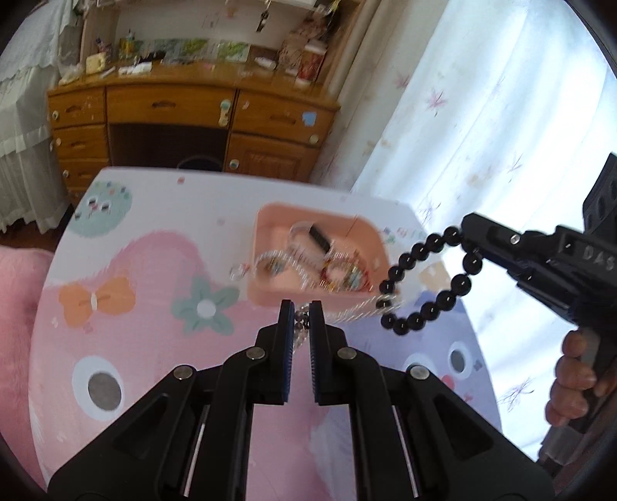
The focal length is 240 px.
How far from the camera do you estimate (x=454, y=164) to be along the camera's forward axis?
404mm

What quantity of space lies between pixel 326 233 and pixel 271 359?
301 millimetres

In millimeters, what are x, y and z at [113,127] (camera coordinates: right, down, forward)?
(-712, -432, 600)

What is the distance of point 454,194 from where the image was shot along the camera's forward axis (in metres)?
0.403

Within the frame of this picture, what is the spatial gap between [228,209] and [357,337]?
25.4 centimetres

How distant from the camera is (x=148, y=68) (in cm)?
53.3

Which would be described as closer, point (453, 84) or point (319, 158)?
point (453, 84)

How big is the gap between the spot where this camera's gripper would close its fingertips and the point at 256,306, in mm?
143

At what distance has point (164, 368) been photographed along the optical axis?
17.9 centimetres

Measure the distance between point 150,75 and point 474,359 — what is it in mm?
1127

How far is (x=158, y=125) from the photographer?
663 mm

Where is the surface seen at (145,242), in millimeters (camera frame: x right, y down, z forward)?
(-203, 1, 258)

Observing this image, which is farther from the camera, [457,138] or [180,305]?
[457,138]

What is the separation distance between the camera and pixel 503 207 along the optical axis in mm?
319

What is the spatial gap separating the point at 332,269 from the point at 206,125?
0.681m

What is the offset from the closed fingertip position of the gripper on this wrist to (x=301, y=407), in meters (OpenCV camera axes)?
(-0.001, 0.132, 0.067)

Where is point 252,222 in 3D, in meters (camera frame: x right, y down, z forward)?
(-0.074, -0.029, 0.339)

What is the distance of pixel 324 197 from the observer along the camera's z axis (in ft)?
1.432

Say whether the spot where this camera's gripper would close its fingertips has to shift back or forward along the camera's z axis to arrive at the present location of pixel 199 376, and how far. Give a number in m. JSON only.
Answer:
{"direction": "back", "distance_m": 0.071}

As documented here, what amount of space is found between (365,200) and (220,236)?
1.011ft

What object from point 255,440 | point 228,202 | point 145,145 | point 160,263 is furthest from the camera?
point 145,145

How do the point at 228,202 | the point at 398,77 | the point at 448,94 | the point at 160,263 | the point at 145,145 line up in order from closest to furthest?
the point at 160,263
the point at 228,202
the point at 448,94
the point at 398,77
the point at 145,145

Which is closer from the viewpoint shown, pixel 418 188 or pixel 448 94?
pixel 448 94

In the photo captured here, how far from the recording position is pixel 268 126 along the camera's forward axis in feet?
2.449

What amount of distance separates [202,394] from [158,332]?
194 millimetres

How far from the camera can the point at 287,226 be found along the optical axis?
13.54 inches

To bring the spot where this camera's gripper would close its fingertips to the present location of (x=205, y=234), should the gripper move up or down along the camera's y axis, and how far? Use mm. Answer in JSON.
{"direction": "up", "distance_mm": 45}
